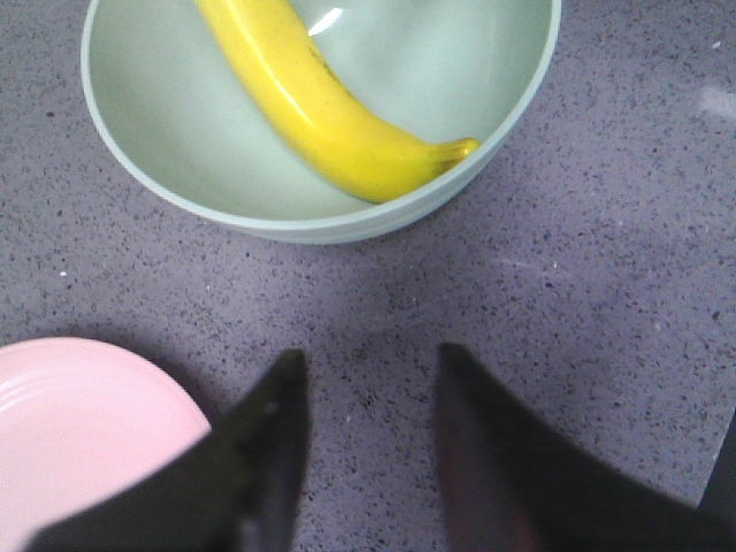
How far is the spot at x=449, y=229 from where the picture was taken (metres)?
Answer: Approximately 0.289 metres.
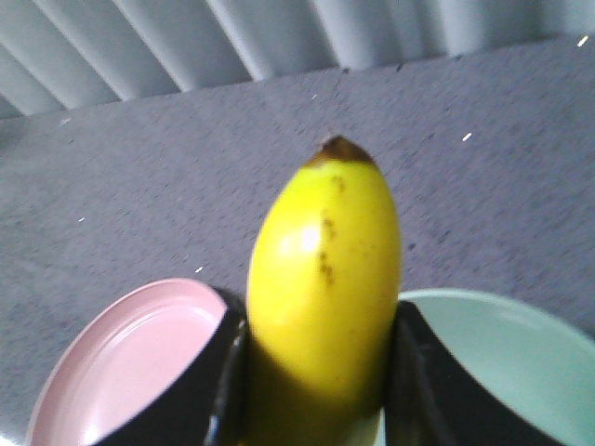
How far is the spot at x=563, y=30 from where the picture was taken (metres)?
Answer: Approximately 0.448 metres.
